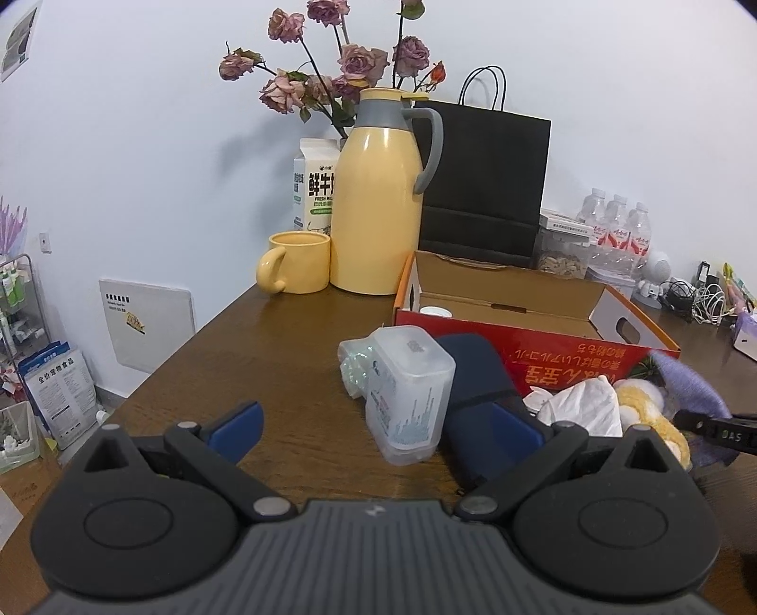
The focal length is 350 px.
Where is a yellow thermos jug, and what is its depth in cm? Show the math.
Pixel: (382, 180)
Edge pixels: (334, 179), (422, 201)
Span in pixels = sqrt((422 - 334)**2 + (201 - 179)**2) = 91 px
Actual span ~ 13.3 cm
Distance from the camera = focal length * actual span / span in pixels = 350 * 13.3 / 91 = 51.2 cm
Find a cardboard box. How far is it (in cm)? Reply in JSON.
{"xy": [556, 310], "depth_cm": 52.0}
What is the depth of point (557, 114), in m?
0.595
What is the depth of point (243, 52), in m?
0.475
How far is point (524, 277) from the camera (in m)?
0.507
